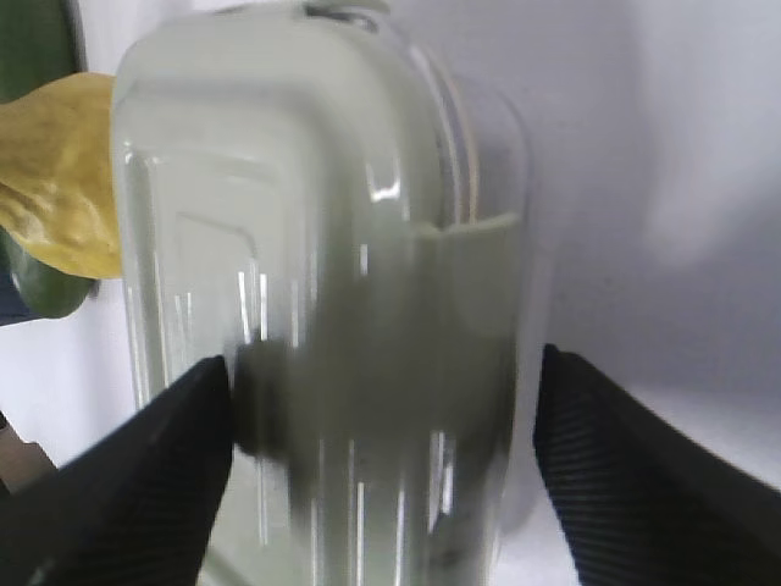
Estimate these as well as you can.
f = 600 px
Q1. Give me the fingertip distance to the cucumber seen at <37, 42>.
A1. 26.5cm

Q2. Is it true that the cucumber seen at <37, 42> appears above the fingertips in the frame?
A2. yes

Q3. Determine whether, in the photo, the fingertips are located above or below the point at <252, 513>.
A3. above

